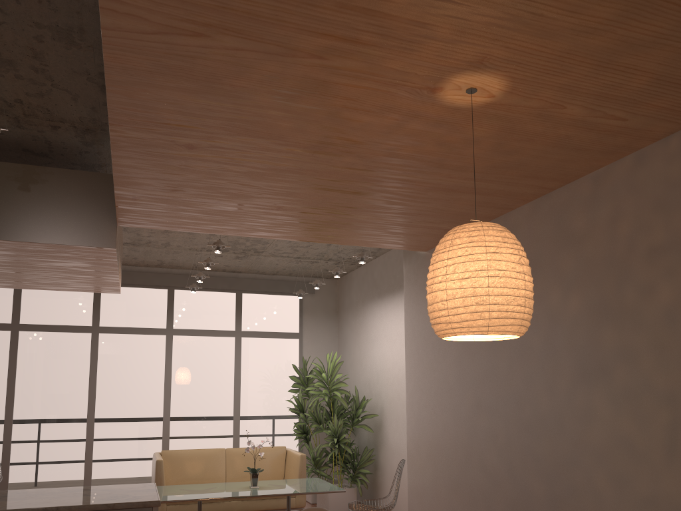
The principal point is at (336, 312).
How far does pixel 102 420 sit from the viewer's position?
8.25m

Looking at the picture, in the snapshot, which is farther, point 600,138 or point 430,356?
point 430,356

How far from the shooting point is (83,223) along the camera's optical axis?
4332 millimetres

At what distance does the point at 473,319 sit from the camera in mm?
2130

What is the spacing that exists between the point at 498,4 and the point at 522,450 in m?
2.81

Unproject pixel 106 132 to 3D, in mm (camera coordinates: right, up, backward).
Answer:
(-1643, 1288, -4205)

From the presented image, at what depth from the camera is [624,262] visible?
3105mm

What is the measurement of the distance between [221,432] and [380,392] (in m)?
2.59

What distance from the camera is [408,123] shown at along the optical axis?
274 centimetres

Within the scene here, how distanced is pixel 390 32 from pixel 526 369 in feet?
8.13

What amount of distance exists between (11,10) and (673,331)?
11.7 ft

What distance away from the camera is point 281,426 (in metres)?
9.07

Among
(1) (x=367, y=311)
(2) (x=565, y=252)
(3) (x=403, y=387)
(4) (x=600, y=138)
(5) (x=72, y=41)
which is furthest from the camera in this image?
(1) (x=367, y=311)

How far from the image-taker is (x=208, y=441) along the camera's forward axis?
8680mm

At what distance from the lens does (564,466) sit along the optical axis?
11.4 ft

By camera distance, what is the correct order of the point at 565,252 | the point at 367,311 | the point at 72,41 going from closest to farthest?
the point at 72,41, the point at 565,252, the point at 367,311

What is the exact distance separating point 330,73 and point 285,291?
23.3 feet

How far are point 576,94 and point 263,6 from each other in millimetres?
1370

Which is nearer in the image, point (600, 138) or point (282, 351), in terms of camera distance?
point (600, 138)

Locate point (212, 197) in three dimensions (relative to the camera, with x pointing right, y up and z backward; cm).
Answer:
(-80, 74, -378)

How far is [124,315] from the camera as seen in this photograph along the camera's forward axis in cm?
853

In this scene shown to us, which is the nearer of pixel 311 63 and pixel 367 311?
pixel 311 63

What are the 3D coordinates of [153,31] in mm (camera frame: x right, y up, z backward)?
(-634, 974, -2036)
